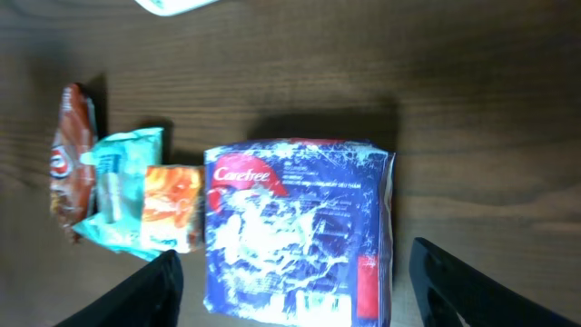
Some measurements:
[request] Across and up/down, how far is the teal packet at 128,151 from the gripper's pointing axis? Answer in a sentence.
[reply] It's 14.6 cm to the left and 3.1 cm down in the gripper's frame.
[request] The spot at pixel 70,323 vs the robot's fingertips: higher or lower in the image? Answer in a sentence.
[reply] In the image, the spot at pixel 70,323 appears lower than the robot's fingertips.
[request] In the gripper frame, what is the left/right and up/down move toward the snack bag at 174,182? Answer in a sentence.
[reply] The in-plane displacement from the gripper axis to the snack bag at 174,182 amounts to 9.7 cm to the left and 4.9 cm down.
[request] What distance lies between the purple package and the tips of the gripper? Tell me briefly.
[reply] 8.7 cm in a straight line.
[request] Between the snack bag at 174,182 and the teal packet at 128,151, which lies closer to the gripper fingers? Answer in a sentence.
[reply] The snack bag is the closer one.
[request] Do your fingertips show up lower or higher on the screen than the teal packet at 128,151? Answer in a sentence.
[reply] The fingertips are lower in the picture.
